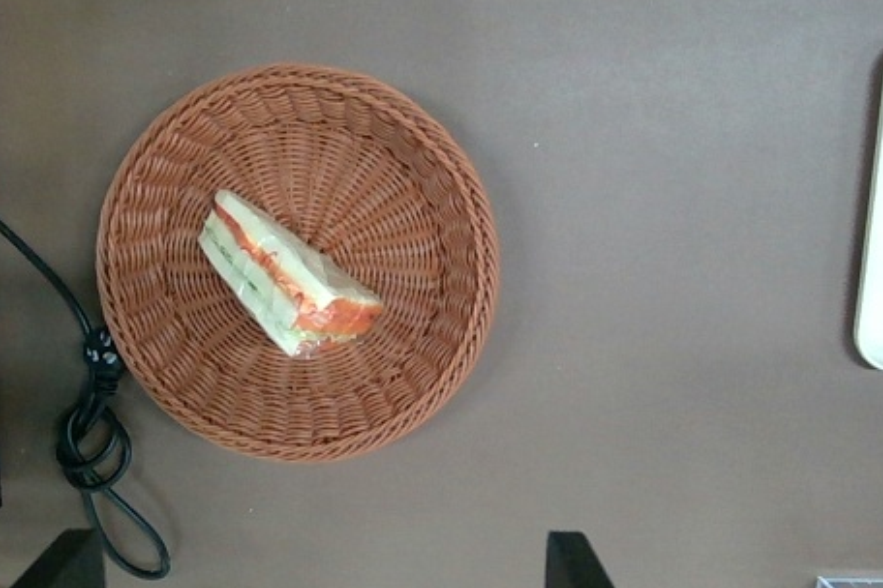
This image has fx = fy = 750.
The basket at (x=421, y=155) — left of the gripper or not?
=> No.
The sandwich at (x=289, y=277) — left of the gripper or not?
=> Yes.
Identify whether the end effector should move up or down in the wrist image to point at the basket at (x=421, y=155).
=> Up.
